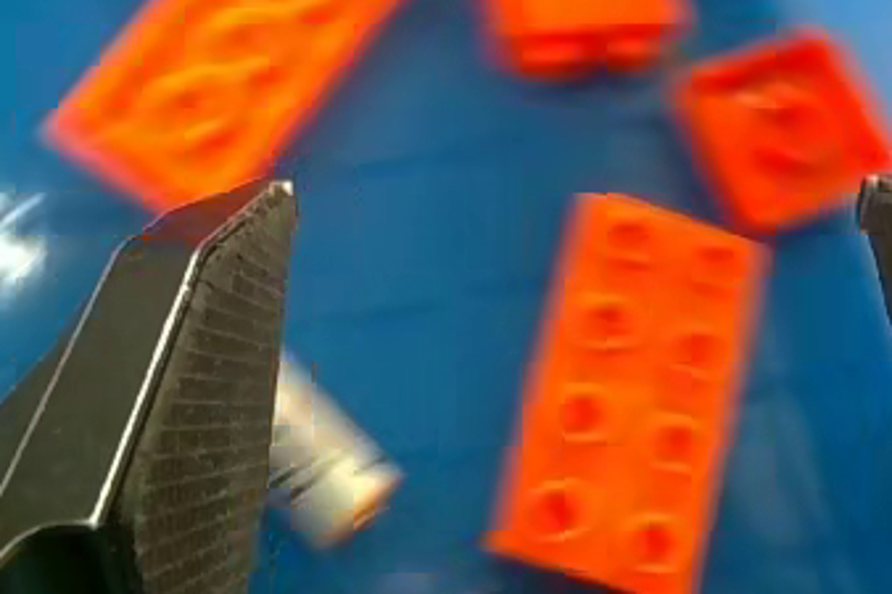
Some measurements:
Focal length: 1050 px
1. From the slim silver-white cylindrical battery near [336, 479], is the orange brick near [634, 386] down or up in the frame?
(a) down (b) up
b
2. Hey, can you tell me if the orange brick near [634, 386] is narrower than 20 mm?
(a) Yes (b) No
b
3. Does the orange brick near [634, 386] have to move left or right to be centred horizontally in the picture?
(a) left (b) right
a
4. Taking the orange brick near [634, 386] as the fixed target, in which direction, right or left, must the slim silver-white cylindrical battery near [336, 479] travel within the frame?
(a) left (b) right
b
